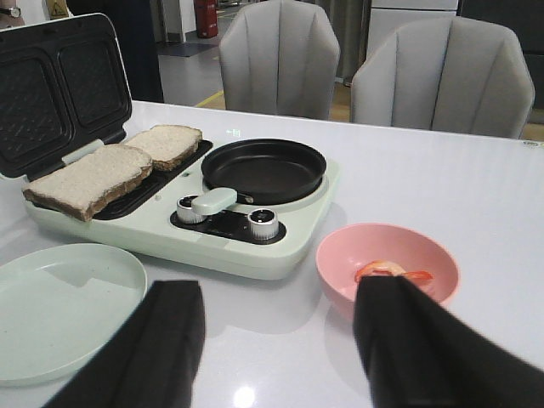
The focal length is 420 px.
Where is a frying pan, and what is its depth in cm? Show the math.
Pixel: (269, 172)
Edges: (202, 171), (324, 171)
Size in pixels = 324 − 202 = 122 px
True size ≈ 15.5 cm
Depth = focal length × true size / size in pixels = 420 × 15.5 / 122 = 53.4 cm
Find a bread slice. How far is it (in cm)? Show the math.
Pixel: (80, 189)
Edges: (47, 207), (149, 156)
Size in pixels = √((149 − 47)² + (207 − 156)²) = 114 px
True size ≈ 13.3 cm
Depth = focal length × true size / size in pixels = 420 × 13.3 / 114 = 49.0 cm
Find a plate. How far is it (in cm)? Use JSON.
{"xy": [66, 295], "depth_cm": 44.2}
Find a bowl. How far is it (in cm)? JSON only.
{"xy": [354, 246], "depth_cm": 45.3}
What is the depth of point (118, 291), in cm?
44.4
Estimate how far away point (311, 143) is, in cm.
81.1
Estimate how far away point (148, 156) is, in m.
0.55
